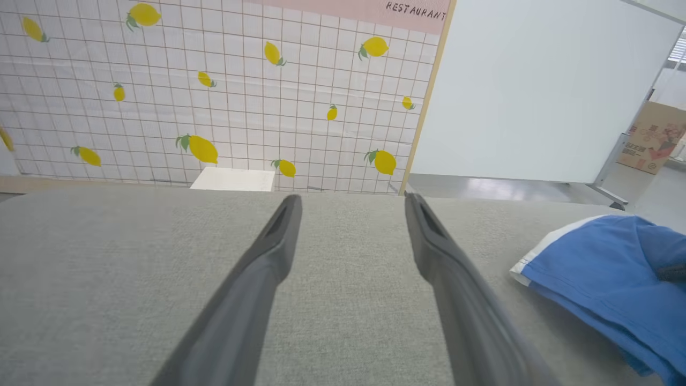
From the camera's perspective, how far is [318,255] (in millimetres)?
268

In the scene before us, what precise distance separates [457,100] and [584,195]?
0.998 meters

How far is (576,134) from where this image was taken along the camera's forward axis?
1164 millimetres

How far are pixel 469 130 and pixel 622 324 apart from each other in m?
1.011

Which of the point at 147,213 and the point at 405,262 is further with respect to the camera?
the point at 147,213

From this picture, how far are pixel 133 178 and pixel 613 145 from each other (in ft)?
6.752

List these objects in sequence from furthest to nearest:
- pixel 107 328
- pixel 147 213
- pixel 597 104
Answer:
pixel 597 104 → pixel 147 213 → pixel 107 328

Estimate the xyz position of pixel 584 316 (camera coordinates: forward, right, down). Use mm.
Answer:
(199, 197, 107)

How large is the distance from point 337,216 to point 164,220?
201mm

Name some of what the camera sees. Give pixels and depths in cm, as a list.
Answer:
- white wall (535, 91): 103.3 cm
- garment (605, 267): 22.2 cm
- lemon-patterned panel (214, 91): 73.6 cm

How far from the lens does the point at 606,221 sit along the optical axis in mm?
266

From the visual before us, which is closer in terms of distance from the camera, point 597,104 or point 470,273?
point 470,273

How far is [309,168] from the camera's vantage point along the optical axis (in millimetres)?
893

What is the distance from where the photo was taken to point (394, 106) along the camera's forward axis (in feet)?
2.689

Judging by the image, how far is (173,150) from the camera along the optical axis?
0.804 meters

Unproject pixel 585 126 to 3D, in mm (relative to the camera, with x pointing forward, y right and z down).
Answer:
(1148, 1121, -256)

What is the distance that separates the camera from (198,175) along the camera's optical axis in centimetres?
85.6

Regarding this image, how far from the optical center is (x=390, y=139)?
34.28 inches
